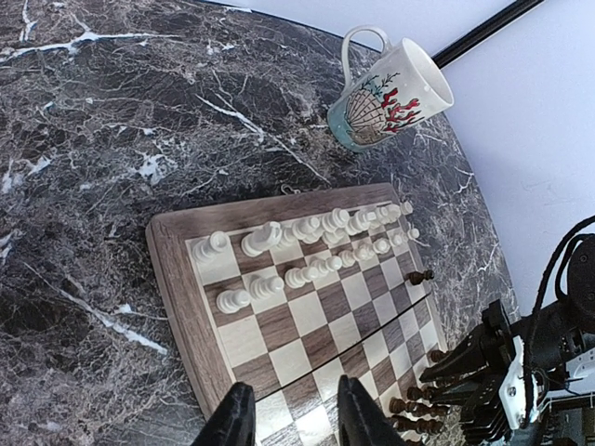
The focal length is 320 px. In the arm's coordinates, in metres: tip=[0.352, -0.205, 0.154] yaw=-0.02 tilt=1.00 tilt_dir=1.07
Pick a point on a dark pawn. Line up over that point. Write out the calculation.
Dark pawn: pixel (416, 278)
Going straight down, the gripper lands at: (178, 371)
Error right in the image ≈ 0.240 m
Error up in the image ≈ 0.093 m
Image right, in the arm's axes = (cos(yaw), sin(yaw)) = (cos(-0.02), sin(-0.02)) = (1.000, -0.020)
Image up, in the arm's axes = (-sin(yaw), cos(yaw)) = (0.020, 1.000)
Move = error right × image right + error up × image up = 0.240 × (1.000, -0.020) + 0.093 × (0.020, 1.000) = (0.242, 0.088) m
Goal = tip + move = (0.352, -0.205) + (0.242, 0.088) = (0.594, -0.117) m
Distance to move = √(0.242² + 0.088²) = 0.258 m
Lined up already (within 0.02 m)? 0.258 ≥ 0.02, so no
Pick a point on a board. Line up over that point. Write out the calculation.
Board: pixel (360, 322)
Going straight down, the gripper lands at: (178, 371)
Error right in the image ≈ 0.153 m
Error up in the image ≈ 0.043 m
Image right, in the arm's axes = (cos(yaw), sin(yaw)) = (cos(-0.02), sin(-0.02)) = (1.000, -0.020)
Image up, in the arm's axes = (-sin(yaw), cos(yaw)) = (0.020, 1.000)
Move = error right × image right + error up × image up = 0.153 × (1.000, -0.020) + 0.043 × (0.020, 1.000) = (0.154, 0.040) m
Goal = tip + move = (0.352, -0.205) + (0.154, 0.040) = (0.506, -0.165) m
Distance to move = √(0.154² + 0.040²) = 0.159 m
Lined up already (within 0.02 m)? 0.159 ≥ 0.02, so no
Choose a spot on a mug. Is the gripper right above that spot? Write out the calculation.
Mug: pixel (403, 90)
Going straight down, the gripper lands at: (178, 371)
Error right in the image ≈ 0.157 m
Error up in the image ≈ 0.256 m
Image right, in the arm's axes = (cos(yaw), sin(yaw)) = (cos(-0.02), sin(-0.02)) = (1.000, -0.020)
Image up, in the arm's axes = (-sin(yaw), cos(yaw)) = (0.020, 1.000)
Move = error right × image right + error up × image up = 0.157 × (1.000, -0.020) + 0.256 × (0.020, 1.000) = (0.162, 0.253) m
Goal = tip + move = (0.352, -0.205) + (0.162, 0.253) = (0.514, 0.048) m
Distance to move = √(0.162² + 0.253²) = 0.300 m
Lined up (within 0.02 m)? 0.300 ≥ 0.02, so no
